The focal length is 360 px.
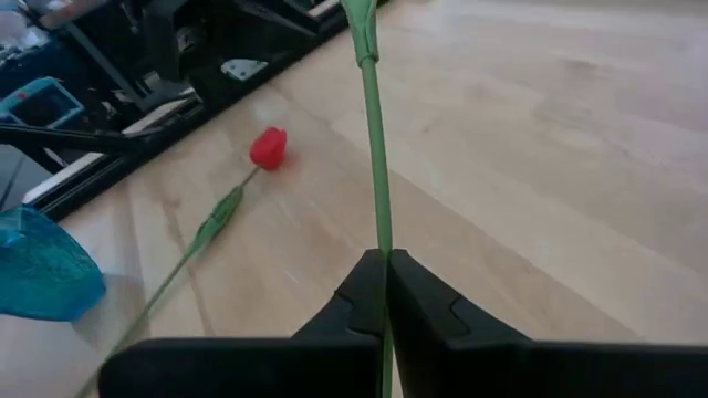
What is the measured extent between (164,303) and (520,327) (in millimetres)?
274

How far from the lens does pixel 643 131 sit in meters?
0.239

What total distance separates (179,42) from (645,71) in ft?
1.131

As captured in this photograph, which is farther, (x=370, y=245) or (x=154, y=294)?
(x=154, y=294)

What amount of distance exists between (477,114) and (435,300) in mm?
275

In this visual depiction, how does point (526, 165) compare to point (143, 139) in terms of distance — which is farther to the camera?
point (143, 139)

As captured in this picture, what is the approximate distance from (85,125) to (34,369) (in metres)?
2.408

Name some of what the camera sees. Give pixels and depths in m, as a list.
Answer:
- table [321,199]: 0.314 m
- blue container [33,265]: 0.285 m

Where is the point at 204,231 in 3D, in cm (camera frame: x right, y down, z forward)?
(-13.8, 2.7, 32.5)

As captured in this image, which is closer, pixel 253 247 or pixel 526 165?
pixel 526 165

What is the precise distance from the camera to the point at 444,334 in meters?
0.060

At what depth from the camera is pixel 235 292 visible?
27.9 centimetres

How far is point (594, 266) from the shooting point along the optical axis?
194 mm

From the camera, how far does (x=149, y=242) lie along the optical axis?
1.209ft

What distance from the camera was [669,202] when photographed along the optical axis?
0.202m

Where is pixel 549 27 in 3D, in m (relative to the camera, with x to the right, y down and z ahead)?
(0.199, -0.179, 0.362)

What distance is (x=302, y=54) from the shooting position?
0.551 meters

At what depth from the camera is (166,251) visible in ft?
1.141
